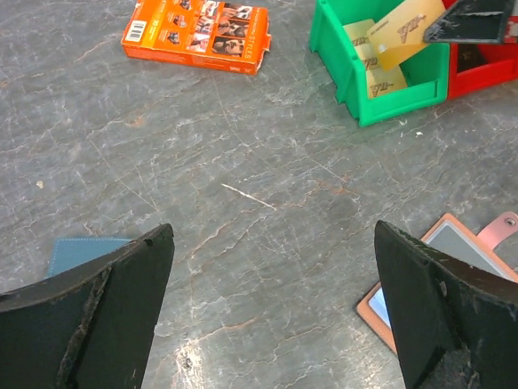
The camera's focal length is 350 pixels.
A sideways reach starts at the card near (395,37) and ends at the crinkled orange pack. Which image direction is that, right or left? left
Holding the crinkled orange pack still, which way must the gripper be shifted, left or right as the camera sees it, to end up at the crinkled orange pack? left
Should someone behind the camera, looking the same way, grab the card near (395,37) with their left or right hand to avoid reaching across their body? right
